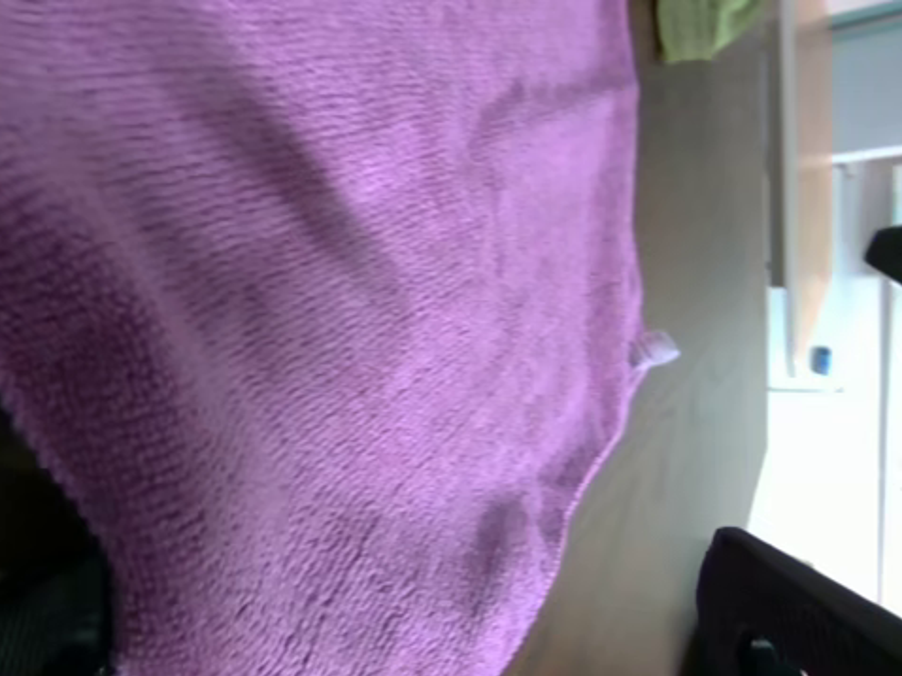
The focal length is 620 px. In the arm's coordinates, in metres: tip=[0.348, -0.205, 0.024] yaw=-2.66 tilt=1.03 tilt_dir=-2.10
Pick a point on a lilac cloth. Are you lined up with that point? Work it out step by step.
Lilac cloth: pixel (248, 218)
Where the gripper would land if lowered straight down: (272, 525)
Error right in the image: about -0.004 m
Error up in the image: about 0.057 m
Image right, in the arm's axes = (cos(yaw), sin(yaw)) = (cos(-2.66), sin(-2.66)) = (-0.886, -0.463)
Image up, in the arm's axes = (-sin(yaw), cos(yaw)) = (0.463, -0.886)
Move = error right * image right + error up * image up = -0.004 * (-0.886, -0.463) + 0.057 * (0.463, -0.886) = (0.030, -0.049) m
New position = tip + move = (0.348, -0.205) + (0.030, -0.049) = (0.378, -0.254) m
Distance to move = sqrt(0.030^2 + (-0.049)^2) = 0.057 m
Lined up (within 0.02 m)? 0.057 >= 0.02, so no
